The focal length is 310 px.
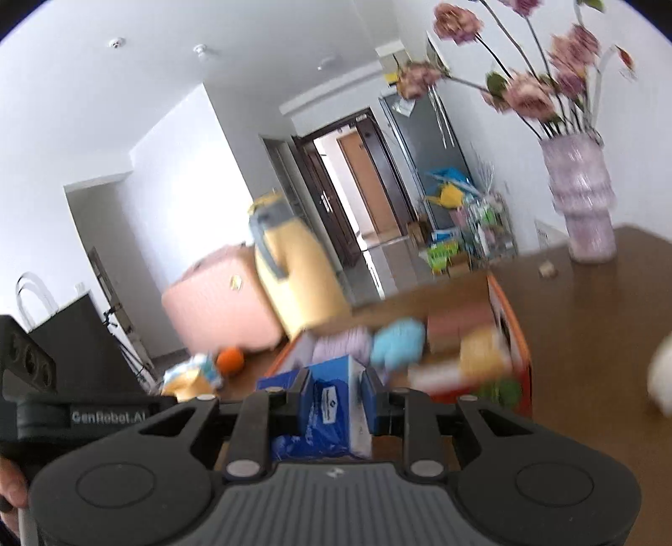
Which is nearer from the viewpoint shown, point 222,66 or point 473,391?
point 473,391

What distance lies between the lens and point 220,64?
215.5cm

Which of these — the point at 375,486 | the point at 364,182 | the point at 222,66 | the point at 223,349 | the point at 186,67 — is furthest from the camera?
the point at 364,182

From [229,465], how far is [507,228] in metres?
2.212

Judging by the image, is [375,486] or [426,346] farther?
[426,346]

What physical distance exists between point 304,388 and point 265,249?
1.434ft

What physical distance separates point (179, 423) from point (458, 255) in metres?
2.487

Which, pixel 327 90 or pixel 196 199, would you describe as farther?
pixel 327 90

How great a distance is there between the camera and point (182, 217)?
2998mm

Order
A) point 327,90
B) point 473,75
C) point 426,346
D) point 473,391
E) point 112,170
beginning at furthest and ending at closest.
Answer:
point 327,90, point 112,170, point 473,75, point 426,346, point 473,391

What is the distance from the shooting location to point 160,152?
2747 millimetres

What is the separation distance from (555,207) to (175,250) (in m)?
3.541

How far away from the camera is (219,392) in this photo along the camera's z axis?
60.9 centimetres

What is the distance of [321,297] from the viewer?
58.7cm

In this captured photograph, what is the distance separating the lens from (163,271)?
3345mm

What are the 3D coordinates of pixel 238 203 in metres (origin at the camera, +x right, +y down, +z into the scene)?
(-0.942, -0.937, 2.807)

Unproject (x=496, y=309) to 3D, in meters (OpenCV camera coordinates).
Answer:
(0.217, 0.011, 0.386)

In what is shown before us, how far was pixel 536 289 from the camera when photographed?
457 millimetres

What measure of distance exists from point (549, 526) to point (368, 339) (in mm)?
446

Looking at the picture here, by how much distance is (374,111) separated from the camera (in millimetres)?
3983

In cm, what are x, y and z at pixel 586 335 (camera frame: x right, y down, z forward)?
(32.0, 4.4, 30.4)

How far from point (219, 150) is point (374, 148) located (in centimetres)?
251.8

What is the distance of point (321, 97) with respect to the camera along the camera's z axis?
3.932 metres
